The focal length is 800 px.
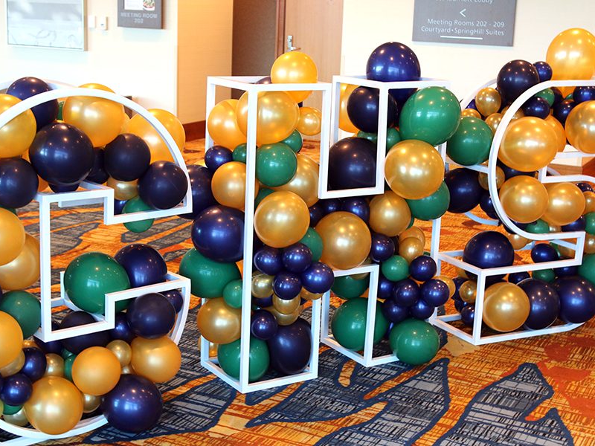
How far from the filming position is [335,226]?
3.22 meters

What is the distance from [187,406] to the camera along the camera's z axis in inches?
120

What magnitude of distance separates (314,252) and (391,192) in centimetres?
48

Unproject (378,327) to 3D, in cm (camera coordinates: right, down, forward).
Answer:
(36, 46, 354)

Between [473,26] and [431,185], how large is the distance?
4.86 m

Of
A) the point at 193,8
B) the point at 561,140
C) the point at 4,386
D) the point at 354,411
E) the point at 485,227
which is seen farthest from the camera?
the point at 193,8

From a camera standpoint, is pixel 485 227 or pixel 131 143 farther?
pixel 485 227

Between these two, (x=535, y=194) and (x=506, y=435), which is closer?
(x=506, y=435)

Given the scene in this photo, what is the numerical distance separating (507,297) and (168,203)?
1.72m

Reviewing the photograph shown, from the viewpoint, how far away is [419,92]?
318 centimetres

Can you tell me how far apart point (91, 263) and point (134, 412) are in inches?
21.0

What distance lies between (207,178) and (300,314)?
1205 millimetres

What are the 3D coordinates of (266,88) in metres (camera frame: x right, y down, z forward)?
(-0.11, -0.50, 2.93)

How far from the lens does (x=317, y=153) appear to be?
868 cm

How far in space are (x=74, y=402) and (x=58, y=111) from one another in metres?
0.97

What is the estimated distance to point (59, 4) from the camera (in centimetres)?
891

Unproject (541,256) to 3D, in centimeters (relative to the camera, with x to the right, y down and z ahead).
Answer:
(121, 17, 395)

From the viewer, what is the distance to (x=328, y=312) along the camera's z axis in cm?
375

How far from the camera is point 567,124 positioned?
3.73m

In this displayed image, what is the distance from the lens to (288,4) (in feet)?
31.9

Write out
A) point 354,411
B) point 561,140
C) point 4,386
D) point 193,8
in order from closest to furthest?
point 4,386
point 354,411
point 561,140
point 193,8

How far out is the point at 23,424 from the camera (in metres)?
2.70
